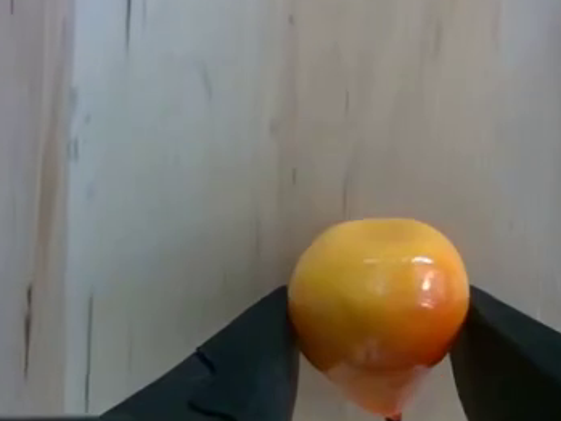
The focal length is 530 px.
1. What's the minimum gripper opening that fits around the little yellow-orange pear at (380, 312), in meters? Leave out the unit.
0.029
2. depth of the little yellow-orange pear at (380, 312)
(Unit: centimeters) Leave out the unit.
8.3
